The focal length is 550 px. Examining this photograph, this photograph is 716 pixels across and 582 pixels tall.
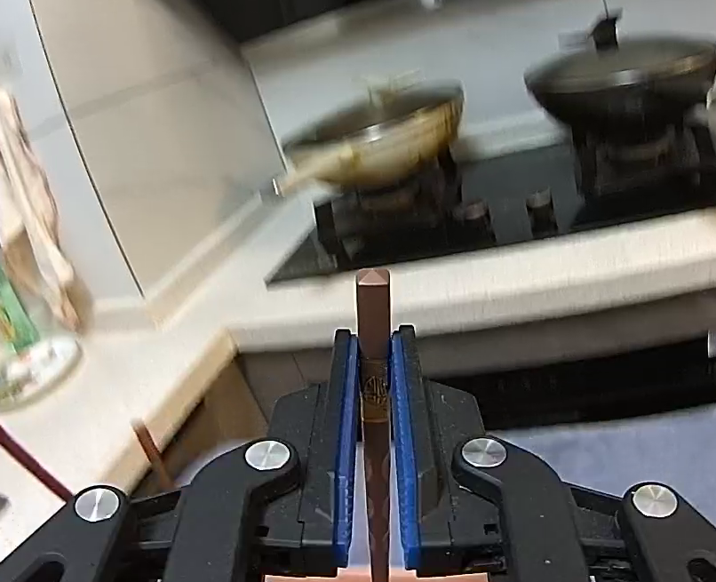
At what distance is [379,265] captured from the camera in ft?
2.628

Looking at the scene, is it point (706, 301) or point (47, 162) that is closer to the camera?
point (706, 301)

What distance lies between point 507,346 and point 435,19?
2.347ft

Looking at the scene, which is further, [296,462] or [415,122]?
[415,122]

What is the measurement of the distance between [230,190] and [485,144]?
0.537m

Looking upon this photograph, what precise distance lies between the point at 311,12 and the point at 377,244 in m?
0.518

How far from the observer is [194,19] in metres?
0.998

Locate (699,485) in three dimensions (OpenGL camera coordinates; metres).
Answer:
(0.274, -0.170, -0.370)

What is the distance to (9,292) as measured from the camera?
91.5cm

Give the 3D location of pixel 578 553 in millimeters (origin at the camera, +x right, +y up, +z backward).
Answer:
(26, -33, -59)

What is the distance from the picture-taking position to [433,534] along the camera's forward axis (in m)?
0.070

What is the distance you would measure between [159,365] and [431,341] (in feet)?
1.222

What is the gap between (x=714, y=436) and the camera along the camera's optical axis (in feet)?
1.319

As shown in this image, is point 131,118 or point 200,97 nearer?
point 131,118

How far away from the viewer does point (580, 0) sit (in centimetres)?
91.9

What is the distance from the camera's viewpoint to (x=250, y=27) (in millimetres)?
1055

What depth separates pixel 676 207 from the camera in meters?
0.639
